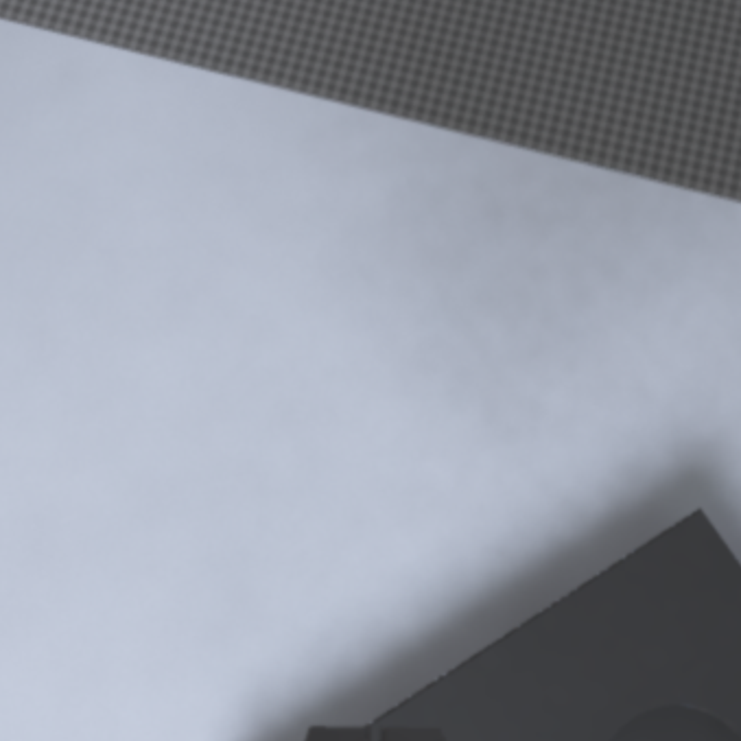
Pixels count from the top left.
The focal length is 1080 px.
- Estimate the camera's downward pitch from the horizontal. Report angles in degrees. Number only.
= 72
